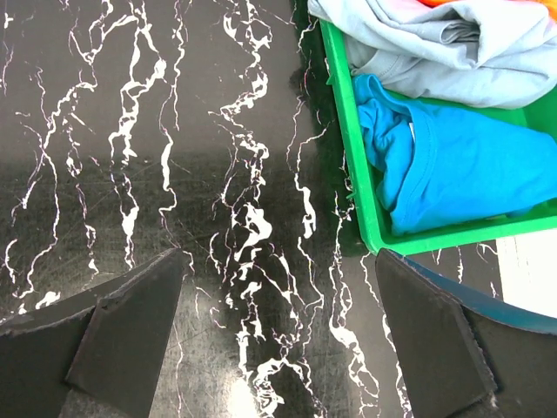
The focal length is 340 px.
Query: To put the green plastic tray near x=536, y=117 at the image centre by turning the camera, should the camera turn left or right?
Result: right
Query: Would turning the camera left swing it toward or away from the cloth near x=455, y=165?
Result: away from
